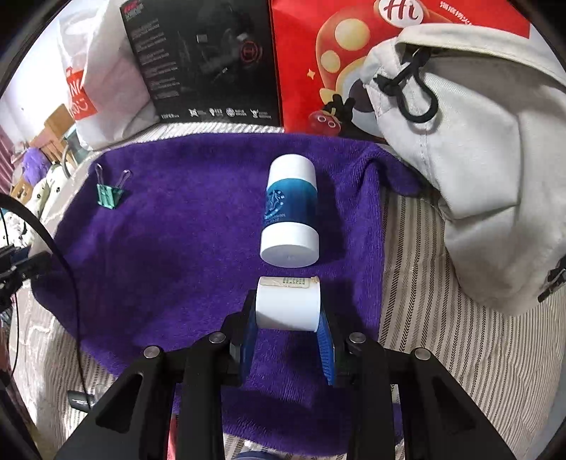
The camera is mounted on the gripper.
Q1. The roll at (287, 304) width? Tell me briefly.
A1. About 0.031 m, judging by the image.

Q2. Where along the depth axis is the purple towel at (162, 265), counting from the camera? Tell me briefly.
A2. Its depth is about 0.154 m.

Q3. What's the range from the camera to the roll at (287, 304)? Tell me briefly.
A3. It's about 0.100 m away.

